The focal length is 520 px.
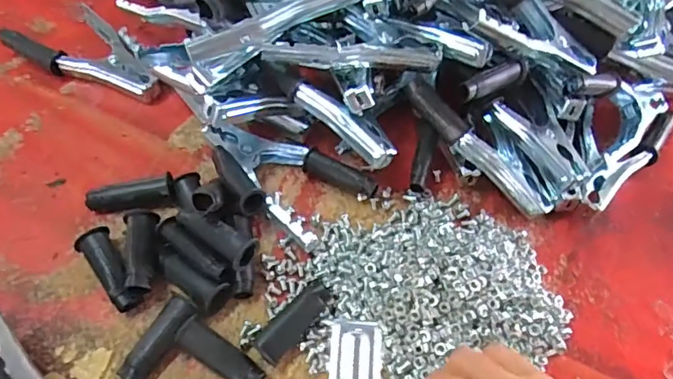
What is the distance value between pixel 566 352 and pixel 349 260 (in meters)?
0.164

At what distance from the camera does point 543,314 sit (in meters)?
0.367

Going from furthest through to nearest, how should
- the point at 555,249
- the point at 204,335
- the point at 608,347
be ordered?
the point at 555,249 > the point at 608,347 > the point at 204,335

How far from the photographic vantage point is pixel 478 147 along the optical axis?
1.367ft

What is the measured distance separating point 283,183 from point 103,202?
0.450 feet

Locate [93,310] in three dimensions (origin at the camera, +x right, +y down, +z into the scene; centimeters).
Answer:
(-16.7, 8.3, 35.7)

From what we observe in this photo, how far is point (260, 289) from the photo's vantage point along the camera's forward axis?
1.219 ft

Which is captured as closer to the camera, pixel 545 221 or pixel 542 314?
pixel 542 314

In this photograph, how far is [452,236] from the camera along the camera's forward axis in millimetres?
397

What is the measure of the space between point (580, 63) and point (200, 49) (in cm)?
30.5

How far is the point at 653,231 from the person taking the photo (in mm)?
428

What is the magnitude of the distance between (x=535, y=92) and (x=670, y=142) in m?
0.148

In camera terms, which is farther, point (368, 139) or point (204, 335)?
point (368, 139)

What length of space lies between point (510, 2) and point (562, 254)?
8.17 inches

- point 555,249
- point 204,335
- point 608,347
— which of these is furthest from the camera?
point 555,249

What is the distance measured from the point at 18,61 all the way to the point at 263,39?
26.1 centimetres

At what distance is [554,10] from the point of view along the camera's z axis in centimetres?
43.0

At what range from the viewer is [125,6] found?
491 millimetres

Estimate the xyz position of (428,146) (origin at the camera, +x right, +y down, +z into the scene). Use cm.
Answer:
(7.4, -3.5, 41.9)

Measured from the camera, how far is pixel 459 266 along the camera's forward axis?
365 millimetres

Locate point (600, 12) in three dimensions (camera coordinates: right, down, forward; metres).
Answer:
(0.218, -0.146, 0.430)

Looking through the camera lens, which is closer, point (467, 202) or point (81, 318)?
point (81, 318)

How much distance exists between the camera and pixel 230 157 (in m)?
0.398
